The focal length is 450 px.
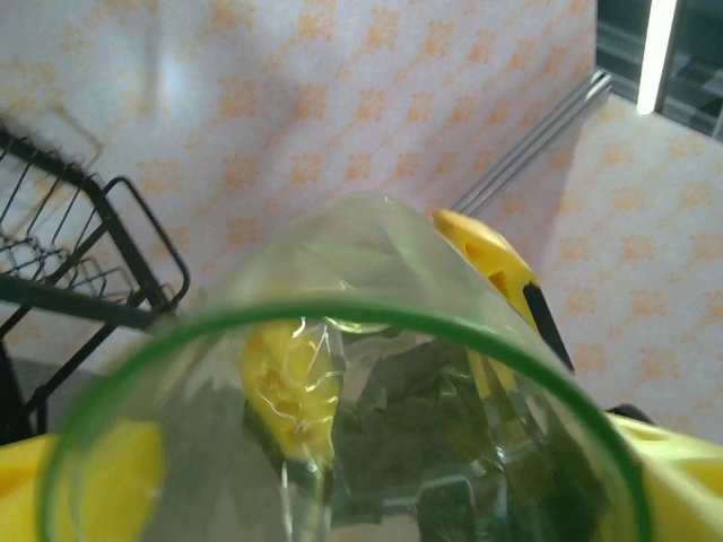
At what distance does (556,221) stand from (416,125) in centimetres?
32.7

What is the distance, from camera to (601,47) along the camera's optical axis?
2607mm

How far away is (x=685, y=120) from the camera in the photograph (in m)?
2.539

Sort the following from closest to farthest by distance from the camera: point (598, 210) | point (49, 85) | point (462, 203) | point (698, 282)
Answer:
point (49, 85)
point (698, 282)
point (598, 210)
point (462, 203)

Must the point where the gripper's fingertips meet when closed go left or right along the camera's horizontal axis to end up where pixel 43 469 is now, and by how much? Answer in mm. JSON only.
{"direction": "left", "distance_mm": 50}

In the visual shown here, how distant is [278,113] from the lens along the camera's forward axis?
0.524m

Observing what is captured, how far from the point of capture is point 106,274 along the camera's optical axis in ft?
1.744

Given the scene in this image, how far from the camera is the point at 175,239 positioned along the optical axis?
1.832ft

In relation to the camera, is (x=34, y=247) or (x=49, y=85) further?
(x=34, y=247)

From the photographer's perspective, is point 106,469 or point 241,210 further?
point 241,210

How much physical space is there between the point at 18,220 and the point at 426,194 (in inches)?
23.10

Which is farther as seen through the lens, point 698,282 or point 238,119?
point 698,282

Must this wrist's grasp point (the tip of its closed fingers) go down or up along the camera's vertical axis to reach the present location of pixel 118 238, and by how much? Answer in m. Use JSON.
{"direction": "up", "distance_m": 0.066}

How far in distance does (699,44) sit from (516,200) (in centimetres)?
225.8

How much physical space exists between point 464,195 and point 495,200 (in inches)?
2.43

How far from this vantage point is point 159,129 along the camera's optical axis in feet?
1.504

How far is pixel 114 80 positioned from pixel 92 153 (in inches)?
3.00

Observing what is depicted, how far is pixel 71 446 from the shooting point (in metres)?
0.076

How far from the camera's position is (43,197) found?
43.5 centimetres

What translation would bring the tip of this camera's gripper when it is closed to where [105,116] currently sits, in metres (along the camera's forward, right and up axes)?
(0.328, -0.241, 0.183)

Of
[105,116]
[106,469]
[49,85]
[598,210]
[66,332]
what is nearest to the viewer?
[106,469]

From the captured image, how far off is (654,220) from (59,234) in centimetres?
84.8

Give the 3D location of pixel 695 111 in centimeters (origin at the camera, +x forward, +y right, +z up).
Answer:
(244.9, 188.7, 89.6)

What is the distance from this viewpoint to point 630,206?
29.48 inches

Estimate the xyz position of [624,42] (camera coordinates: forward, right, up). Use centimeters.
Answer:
(251.3, 153.1, 131.3)

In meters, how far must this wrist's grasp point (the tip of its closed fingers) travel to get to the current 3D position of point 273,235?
0.575

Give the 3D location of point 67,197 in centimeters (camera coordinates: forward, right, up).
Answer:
(44.8, -29.4, 7.6)
